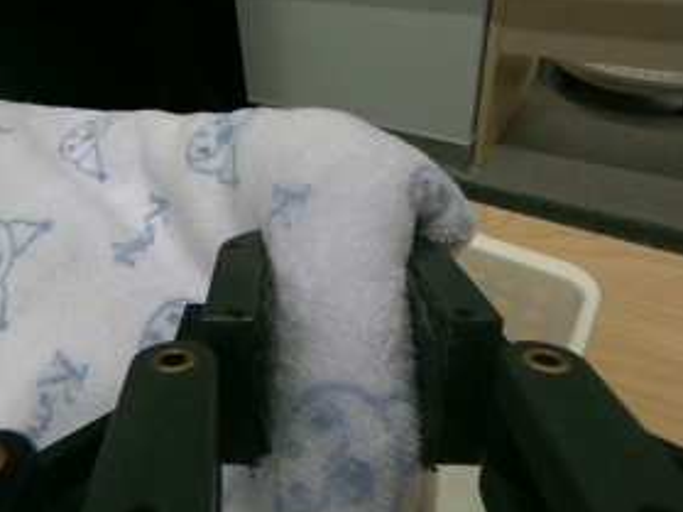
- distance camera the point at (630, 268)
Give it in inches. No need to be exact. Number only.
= 14
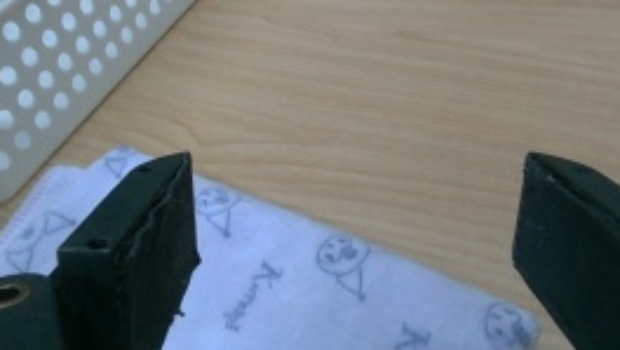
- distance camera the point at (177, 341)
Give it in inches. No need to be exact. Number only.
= 7
